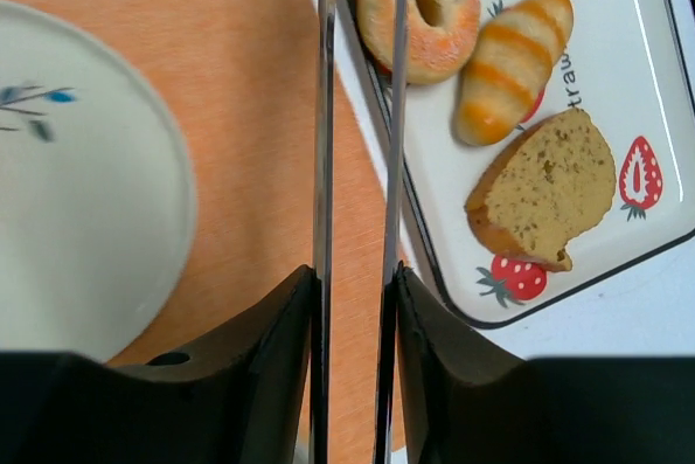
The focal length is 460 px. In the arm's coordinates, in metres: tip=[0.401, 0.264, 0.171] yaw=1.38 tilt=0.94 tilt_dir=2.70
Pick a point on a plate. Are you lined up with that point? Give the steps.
Plate: pixel (99, 201)
Going straight down, the gripper lands at: (290, 254)
Gap right in the image ≈ -0.107 m
Gap up in the image ≈ 0.030 m
Image right, in the arm's axes = (cos(yaw), sin(yaw)) = (cos(1.38), sin(1.38)) = (0.190, 0.982)
Image up, in the arm's axes = (-sin(yaw), cos(yaw)) = (-0.982, 0.190)
Move = gap right × image right + gap up × image up = -0.107 × (0.190, 0.982) + 0.030 × (-0.982, 0.190) = (-0.050, -0.099) m
Target = tip + move = (0.401, 0.264) + (-0.050, -0.099) = (0.351, 0.165) m
Distance to move = √((-0.050)² + (-0.099)²) = 0.111 m
Lined up (within 0.02 m)? 0.111 ≥ 0.02, so no
